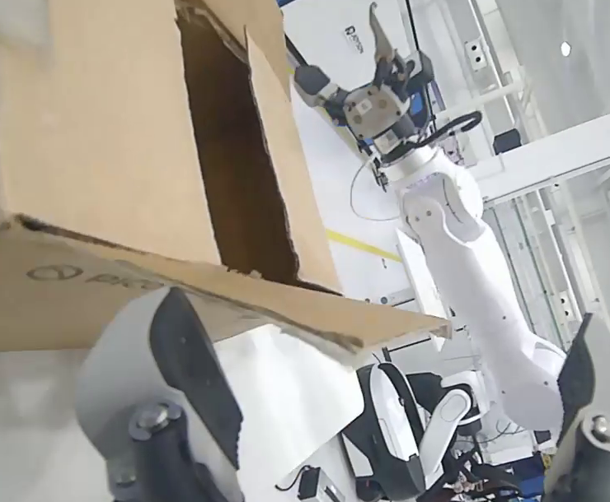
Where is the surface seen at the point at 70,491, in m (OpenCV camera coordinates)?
(-0.160, 0.163, 0.275)

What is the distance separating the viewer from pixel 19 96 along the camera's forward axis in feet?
0.549

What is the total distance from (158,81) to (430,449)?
2092 mm

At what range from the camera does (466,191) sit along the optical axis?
49.5 cm

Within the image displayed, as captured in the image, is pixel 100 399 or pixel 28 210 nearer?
pixel 100 399

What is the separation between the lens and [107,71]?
0.217m

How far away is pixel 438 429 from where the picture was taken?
1.869m

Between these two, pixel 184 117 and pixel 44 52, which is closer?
pixel 44 52

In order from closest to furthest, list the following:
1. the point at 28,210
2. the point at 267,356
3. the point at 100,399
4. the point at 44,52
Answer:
the point at 100,399 < the point at 28,210 < the point at 44,52 < the point at 267,356

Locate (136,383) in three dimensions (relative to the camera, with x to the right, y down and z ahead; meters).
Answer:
(-0.032, 0.025, 0.079)

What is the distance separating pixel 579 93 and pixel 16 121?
8968mm

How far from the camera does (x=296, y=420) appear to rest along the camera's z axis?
1.833 ft

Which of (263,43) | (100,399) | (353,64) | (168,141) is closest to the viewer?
(100,399)

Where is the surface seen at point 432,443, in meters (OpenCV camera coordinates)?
(0.645, 0.997, 1.866)

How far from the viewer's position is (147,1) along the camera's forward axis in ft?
0.892

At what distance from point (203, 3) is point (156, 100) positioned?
17.0cm

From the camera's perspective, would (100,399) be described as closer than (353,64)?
Yes

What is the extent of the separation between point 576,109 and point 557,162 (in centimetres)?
179.1

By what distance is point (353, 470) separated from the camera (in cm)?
192.2

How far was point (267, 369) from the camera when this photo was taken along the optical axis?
0.538 meters

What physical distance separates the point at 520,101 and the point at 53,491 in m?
8.662

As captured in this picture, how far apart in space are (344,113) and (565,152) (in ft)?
23.155

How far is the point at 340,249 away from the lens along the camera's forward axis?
10.632 feet
